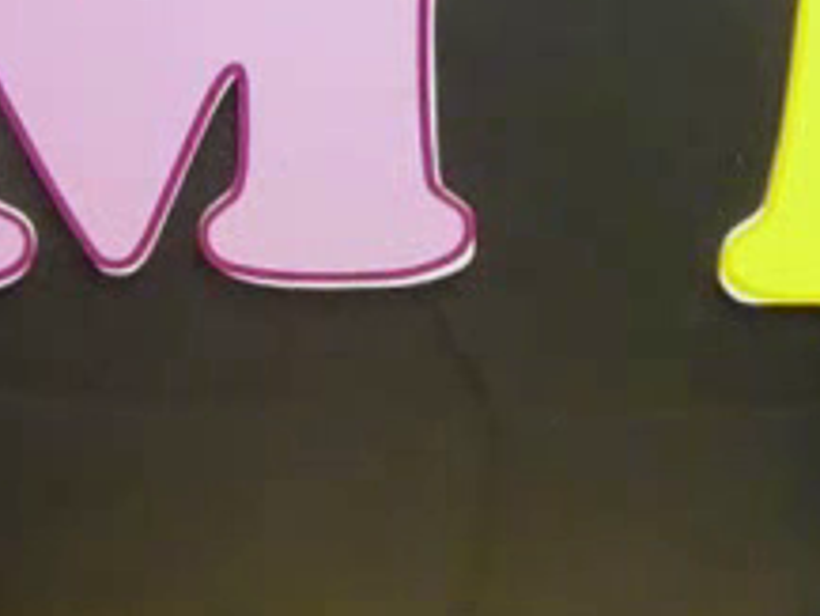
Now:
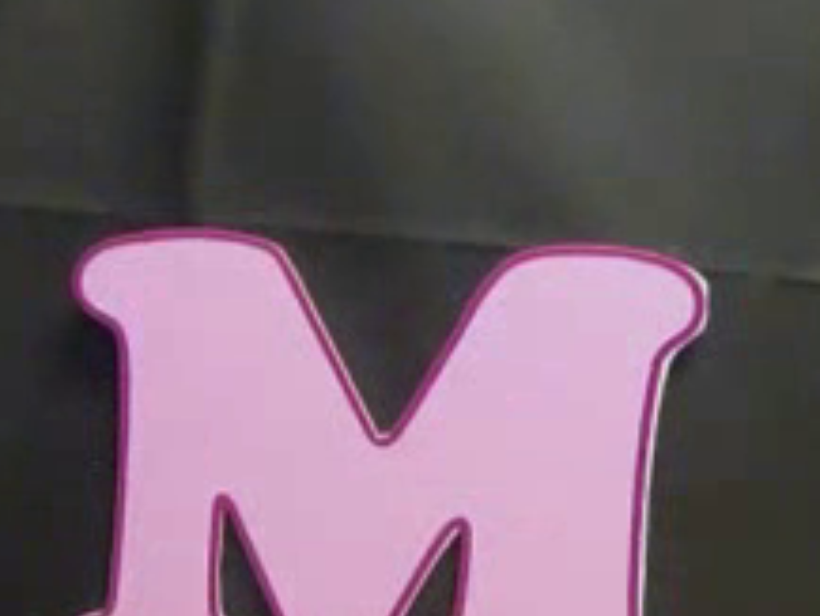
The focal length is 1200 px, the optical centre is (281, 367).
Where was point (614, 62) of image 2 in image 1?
out of view
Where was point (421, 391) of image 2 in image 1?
out of view
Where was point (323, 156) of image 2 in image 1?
out of view
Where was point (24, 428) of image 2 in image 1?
out of view
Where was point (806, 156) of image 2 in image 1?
out of view
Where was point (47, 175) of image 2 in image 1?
out of view
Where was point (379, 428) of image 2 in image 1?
out of view
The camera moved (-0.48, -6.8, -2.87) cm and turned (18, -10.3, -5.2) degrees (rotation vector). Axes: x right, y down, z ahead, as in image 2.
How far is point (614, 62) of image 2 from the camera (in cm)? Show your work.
In image 1: out of view, so can't triangulate
Estimated depth ~ 63.6 cm
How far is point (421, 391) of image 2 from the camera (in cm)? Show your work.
In image 1: out of view, so can't triangulate
Estimated depth ~ 64.1 cm
